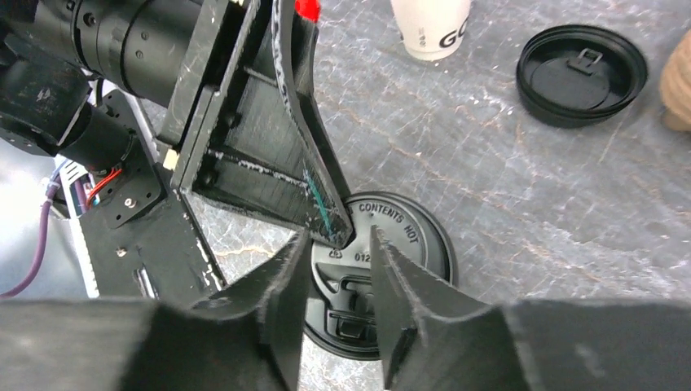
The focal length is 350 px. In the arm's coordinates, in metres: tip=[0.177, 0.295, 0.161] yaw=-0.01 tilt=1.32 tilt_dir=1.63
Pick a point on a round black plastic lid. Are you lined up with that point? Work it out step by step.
Round black plastic lid: pixel (339, 319)
Spot straight below the gripper: (388, 292)
Gap right in the picture ≈ -0.009 m
Gap up in the picture ≈ -0.030 m
Picture right, in the arm's axes = (cos(yaw), sin(yaw)) = (cos(-0.01), sin(-0.01)) = (1.000, -0.010)
Picture up, in the arm's axes = (-sin(yaw), cos(yaw)) = (0.010, 1.000)
Move = gap right × picture right + gap up × picture up = -0.009 × (1.000, -0.010) + (-0.030) × (0.010, 1.000) = (-0.009, -0.030) m
Target = tip + move = (0.177, 0.295) + (-0.009, -0.030) = (0.168, 0.265) m
Length of the move = √((-0.009)² + (-0.030)²) = 0.031 m
Lined up (within 0.02 m)? 0.031 ≥ 0.02, so no
